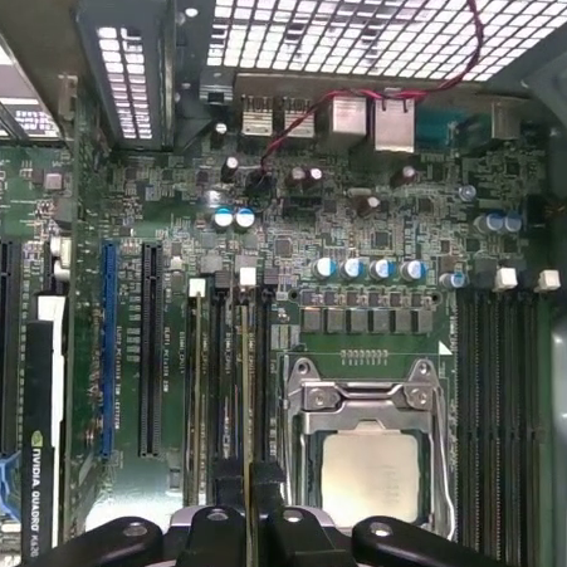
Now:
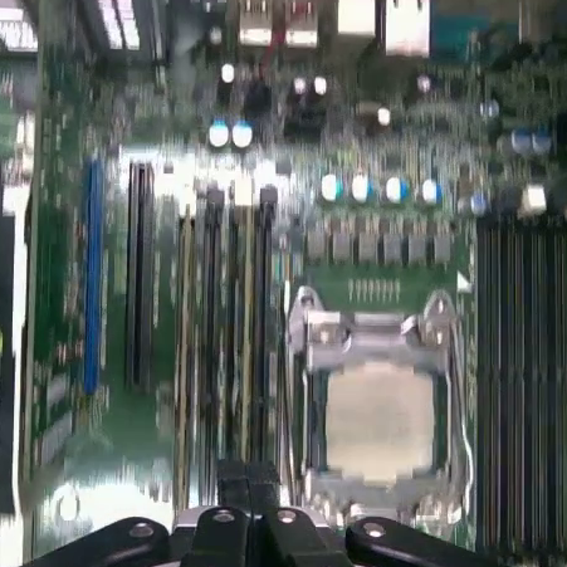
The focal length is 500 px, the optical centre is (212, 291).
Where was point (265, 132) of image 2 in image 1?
[265, 213]
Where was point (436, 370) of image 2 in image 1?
[421, 429]
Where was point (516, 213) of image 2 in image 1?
[490, 289]
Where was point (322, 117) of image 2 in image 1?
[318, 202]
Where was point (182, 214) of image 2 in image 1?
[193, 294]
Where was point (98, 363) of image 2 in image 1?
[113, 429]
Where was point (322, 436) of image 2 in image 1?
[318, 492]
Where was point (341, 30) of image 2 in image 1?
[336, 129]
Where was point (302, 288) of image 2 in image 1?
[299, 357]
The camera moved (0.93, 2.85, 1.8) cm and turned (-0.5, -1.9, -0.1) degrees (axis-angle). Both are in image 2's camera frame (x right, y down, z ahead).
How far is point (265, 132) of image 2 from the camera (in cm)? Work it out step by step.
Match in image 1: (265, 213)
Lens distortion: small
Corrected for the turn = (265, 213) rotated by (0.5, 1.9, 0.1) degrees = (282, 208)
Parallax in y = 208 - 132 = 76 px
Pixels from centre = 208 - 291 = -83 px
Depth = (focal length · move down - pixels from centre · move ahead) / parallax = (500 · 2.85 - (-83) · 1.8) / 76 = (1425 - (-149.4)) / 76 = 1574.4 / 76 = 20.7 cm
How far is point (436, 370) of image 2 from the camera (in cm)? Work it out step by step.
Match in image 1: (421, 429)
Lens distortion: small
Corrected for the turn = (421, 429) rotated by (0.5, 1.9, 0.1) degrees = (440, 427)
Parallax in y = 427 - 370 = 57 px
Pixels from centre = 427 - 291 = 136 px
Depth = (focal length · move down - pixels from centre · move ahead) / parallax = (500 · 2.85 - 136 · 1.8) / 57 = (1425 - 244.8) / 57 = 1180.2 / 57 = 20.7 cm
